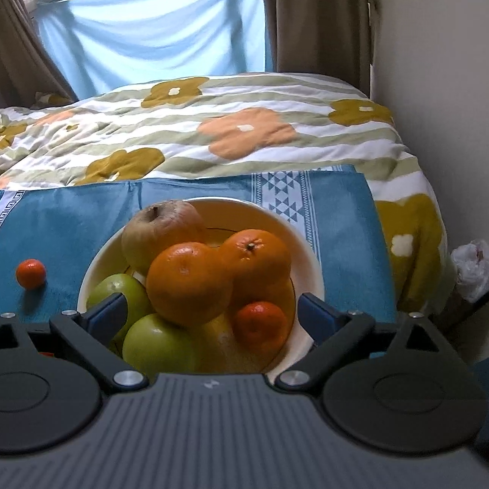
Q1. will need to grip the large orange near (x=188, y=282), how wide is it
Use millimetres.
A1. 54 mm

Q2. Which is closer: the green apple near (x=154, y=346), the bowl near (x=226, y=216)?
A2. The green apple

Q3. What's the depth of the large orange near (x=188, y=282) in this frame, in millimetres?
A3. 172 mm

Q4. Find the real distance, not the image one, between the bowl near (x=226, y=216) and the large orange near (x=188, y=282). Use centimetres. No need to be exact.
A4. 12 cm

